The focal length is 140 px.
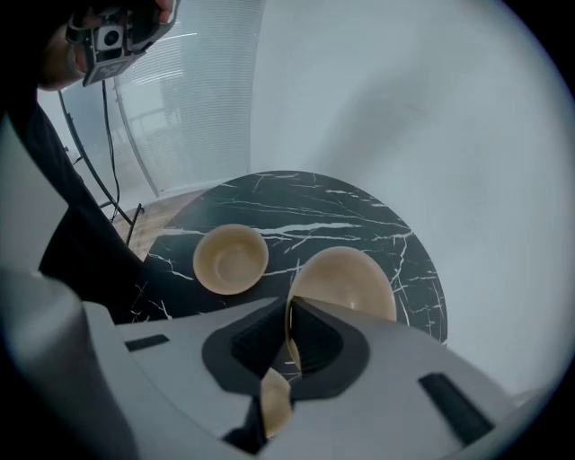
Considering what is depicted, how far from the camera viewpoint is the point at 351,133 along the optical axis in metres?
0.494

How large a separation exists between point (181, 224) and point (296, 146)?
85.3cm

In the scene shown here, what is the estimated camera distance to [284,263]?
0.257 meters

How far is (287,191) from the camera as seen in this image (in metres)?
0.385

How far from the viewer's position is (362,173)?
0.517 metres

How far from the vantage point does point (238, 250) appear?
0.780 ft

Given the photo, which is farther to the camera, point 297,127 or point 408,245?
point 297,127

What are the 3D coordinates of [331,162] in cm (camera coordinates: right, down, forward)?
(22.0, -34.6, 63.9)

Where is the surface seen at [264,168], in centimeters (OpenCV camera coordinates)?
(-26.9, -66.8, 140.2)

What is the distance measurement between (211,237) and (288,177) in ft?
1.042

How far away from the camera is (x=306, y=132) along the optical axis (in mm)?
715

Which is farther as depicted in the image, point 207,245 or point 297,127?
point 297,127

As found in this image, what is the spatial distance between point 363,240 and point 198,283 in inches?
14.90

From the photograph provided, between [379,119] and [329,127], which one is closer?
[379,119]

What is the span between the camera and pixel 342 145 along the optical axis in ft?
1.817

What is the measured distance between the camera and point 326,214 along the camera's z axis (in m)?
0.356

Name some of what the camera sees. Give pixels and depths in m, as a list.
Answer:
- table [341,211]: 0.375 m

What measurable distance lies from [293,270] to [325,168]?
631 millimetres
